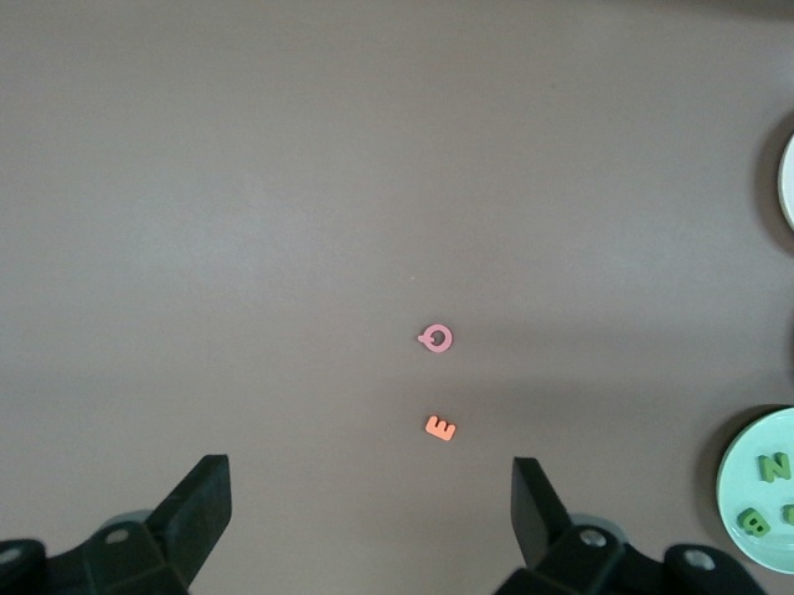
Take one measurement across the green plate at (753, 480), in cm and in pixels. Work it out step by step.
Physical span ≈ 16.4 cm
Opposite edges: (755, 422), (755, 560)
Span in the image = 560 - 422 = 138 px
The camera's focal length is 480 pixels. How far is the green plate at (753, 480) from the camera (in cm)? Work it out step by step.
Distance = focal length * physical span / span in the image = 480 * 16.4 / 138 = 57.0 cm
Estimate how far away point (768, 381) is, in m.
0.57
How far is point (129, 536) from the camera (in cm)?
10.5
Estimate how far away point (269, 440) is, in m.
0.57
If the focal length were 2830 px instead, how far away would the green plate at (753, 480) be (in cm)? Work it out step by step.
Distance = focal length * physical span / span in the image = 2830 * 16.4 / 138 = 336.3 cm
